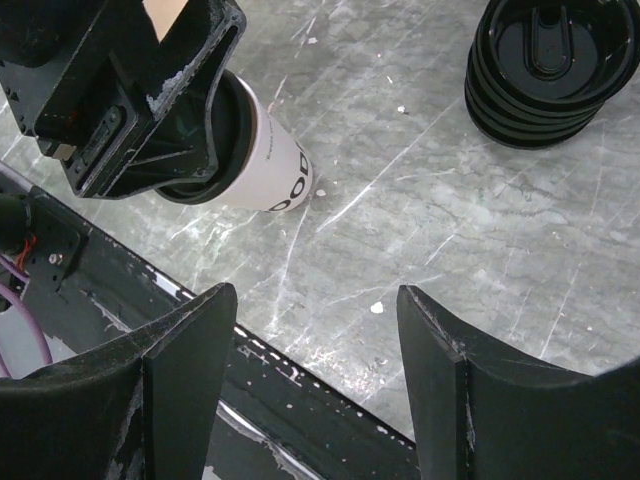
real distance pixel x=462, y=174 to pixel x=562, y=289 = 0.11 metres
pixel x=332, y=243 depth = 0.36 metres
sensor-to-pixel x=488, y=321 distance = 0.30 metres
pixel x=615, y=52 to pixel x=488, y=321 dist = 0.18 metres
camera depth of pixel x=462, y=174 = 0.32 metres
real distance pixel x=611, y=291 to pixel x=332, y=243 = 0.20 metres
pixel x=615, y=52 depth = 0.24 metres
